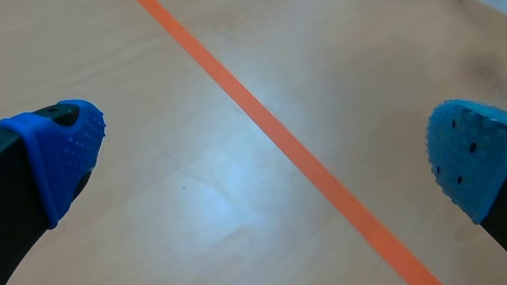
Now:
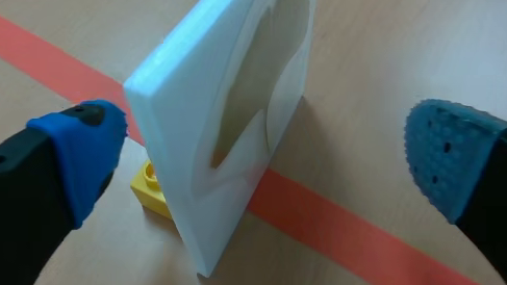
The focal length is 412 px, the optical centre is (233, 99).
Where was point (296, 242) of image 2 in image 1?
[323, 195]
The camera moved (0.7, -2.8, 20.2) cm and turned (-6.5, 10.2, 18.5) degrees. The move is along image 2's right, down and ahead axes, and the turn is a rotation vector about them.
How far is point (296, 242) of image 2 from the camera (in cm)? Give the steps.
Same point in image 1: (323, 195)
Lens distortion: small
Corrected for the turn = (323, 195) rotated by (6.5, -10.2, -18.5) degrees = (266, 125)
Disparity in y = 125 − 242 = -117 px
Pixels from centre = 125 − 99 = 26 px
Depth = (focal length × move down − pixels from centre × move ahead) ÷ disparity = (412 × (-2.8) − 26 × 20.2) ÷ (-117) = (-1153.6 − 525.2) ÷ (-117) = -1678.8 ÷ (-117) = 14.3 cm
